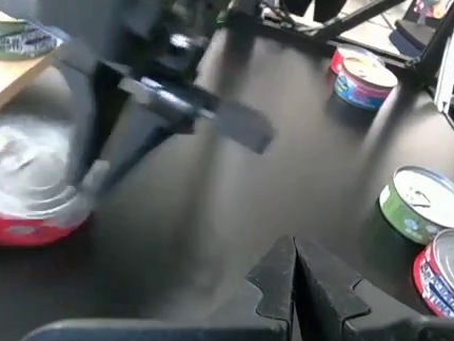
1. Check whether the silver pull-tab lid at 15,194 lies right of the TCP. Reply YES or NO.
NO
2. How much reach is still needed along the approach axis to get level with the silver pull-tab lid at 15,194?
10.0 cm
